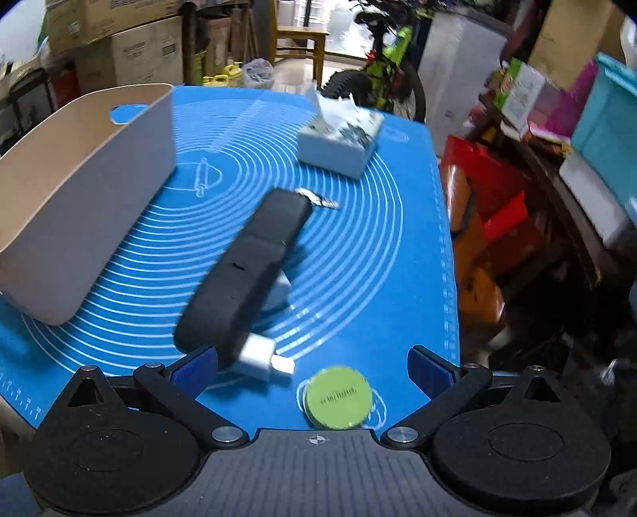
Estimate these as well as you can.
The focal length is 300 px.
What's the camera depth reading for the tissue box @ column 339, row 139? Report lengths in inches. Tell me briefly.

Approximately 13.0 inches.

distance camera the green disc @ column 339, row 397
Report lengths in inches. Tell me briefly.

Around 7.6 inches.

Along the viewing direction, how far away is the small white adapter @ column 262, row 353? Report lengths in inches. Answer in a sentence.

It's 7.4 inches away.

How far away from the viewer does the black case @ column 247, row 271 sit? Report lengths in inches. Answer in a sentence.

Its depth is about 7.9 inches.

